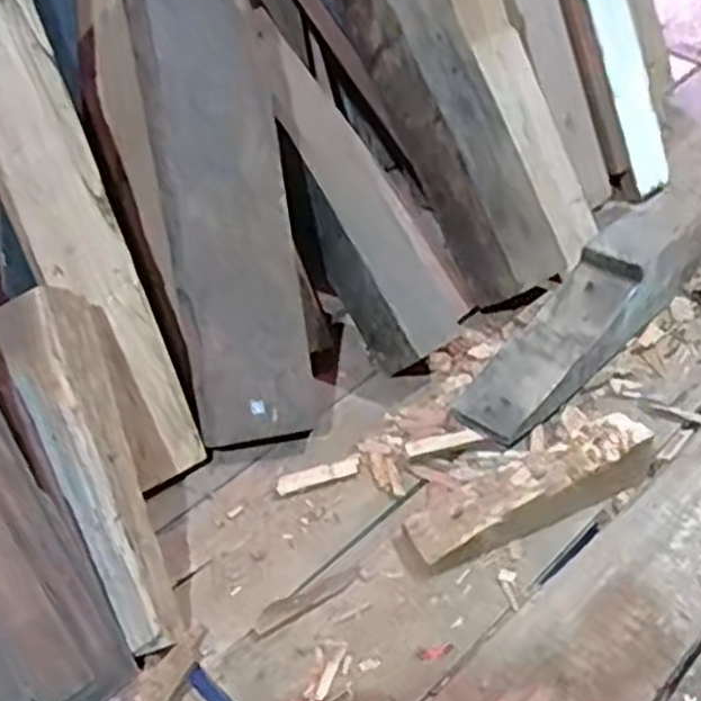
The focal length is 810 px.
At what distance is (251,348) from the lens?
3.348 feet

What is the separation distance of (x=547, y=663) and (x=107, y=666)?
17.43 inches

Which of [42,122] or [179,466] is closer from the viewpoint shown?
[42,122]

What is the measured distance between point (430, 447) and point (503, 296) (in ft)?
0.949

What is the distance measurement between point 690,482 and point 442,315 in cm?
42.5

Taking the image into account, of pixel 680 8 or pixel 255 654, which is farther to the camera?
pixel 680 8

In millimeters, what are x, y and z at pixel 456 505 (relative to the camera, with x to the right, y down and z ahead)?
(122, 179, 924)

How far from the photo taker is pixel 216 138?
960 millimetres

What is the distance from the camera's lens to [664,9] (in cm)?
231.5

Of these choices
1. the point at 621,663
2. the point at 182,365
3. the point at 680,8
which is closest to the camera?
the point at 621,663

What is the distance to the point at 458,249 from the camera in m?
1.239

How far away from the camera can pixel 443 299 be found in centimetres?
121.5

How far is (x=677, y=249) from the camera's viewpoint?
1.242m

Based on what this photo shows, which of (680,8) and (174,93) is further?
(680,8)

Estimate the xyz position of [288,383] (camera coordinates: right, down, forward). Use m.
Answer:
(-0.079, 0.042, 1.032)

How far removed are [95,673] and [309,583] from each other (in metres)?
0.243

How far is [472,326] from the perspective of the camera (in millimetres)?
1239

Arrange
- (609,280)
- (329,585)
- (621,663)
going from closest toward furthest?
(621,663) < (329,585) < (609,280)

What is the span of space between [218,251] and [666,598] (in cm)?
64.1

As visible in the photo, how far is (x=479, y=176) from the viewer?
1.214 m

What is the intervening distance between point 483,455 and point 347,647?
0.313m

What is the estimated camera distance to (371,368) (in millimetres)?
1189

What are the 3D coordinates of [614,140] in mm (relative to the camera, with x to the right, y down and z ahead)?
(474, -376, 1475)
